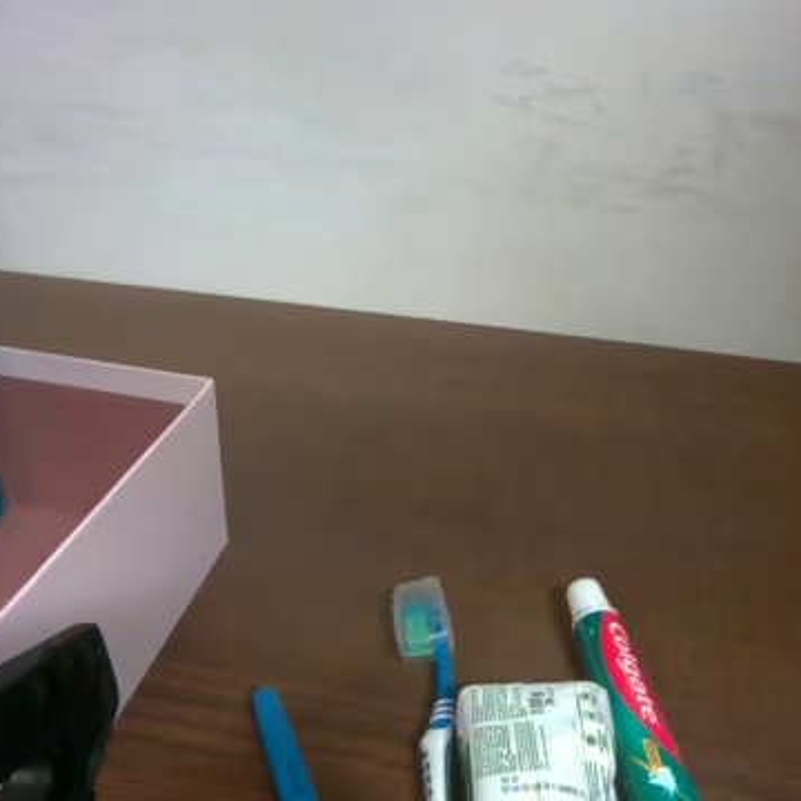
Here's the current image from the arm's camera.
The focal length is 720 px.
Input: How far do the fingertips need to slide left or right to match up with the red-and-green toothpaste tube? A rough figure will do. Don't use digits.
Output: Sixty-seven millimetres right.
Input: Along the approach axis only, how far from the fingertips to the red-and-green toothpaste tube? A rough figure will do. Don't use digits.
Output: One hundred four millimetres.
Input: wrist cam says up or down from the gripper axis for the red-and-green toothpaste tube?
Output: Down.
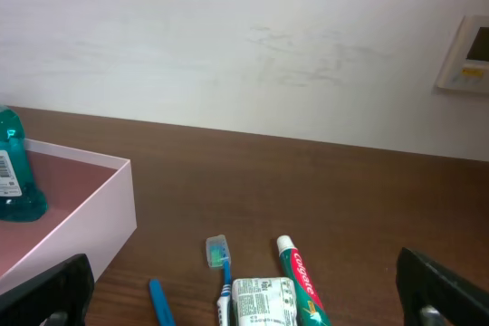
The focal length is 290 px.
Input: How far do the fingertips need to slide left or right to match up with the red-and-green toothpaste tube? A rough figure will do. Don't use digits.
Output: Sixty-seven millimetres right.
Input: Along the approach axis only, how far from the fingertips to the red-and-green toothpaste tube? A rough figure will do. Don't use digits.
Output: One hundred twelve millimetres.
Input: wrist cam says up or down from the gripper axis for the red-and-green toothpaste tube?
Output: Down.
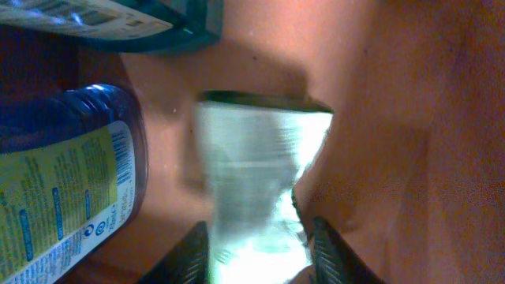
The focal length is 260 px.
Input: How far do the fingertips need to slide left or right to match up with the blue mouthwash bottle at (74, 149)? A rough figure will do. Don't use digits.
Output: Sixty-six millimetres left.
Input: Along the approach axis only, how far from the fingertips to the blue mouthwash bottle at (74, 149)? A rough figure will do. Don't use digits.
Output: Fourteen millimetres.
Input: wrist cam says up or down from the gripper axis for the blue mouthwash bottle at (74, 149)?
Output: Up.
